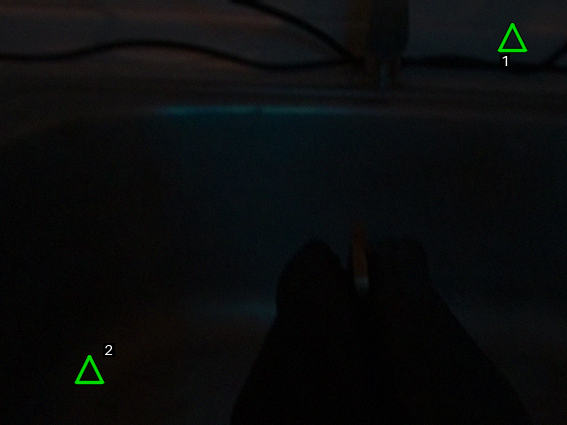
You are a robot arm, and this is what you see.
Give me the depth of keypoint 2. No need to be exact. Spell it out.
thirty-four centimetres
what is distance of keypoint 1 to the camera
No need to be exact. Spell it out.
forty-three centimetres
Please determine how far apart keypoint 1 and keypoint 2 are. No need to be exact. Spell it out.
forty centimetres
